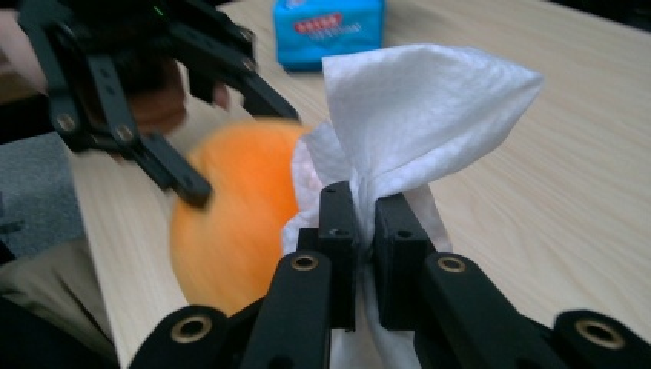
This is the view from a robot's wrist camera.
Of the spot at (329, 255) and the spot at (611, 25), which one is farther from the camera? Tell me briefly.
The spot at (611, 25) is further.
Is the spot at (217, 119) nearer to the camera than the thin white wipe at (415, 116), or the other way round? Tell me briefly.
That's the thin white wipe at (415, 116).
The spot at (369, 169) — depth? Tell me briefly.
96 mm or so.
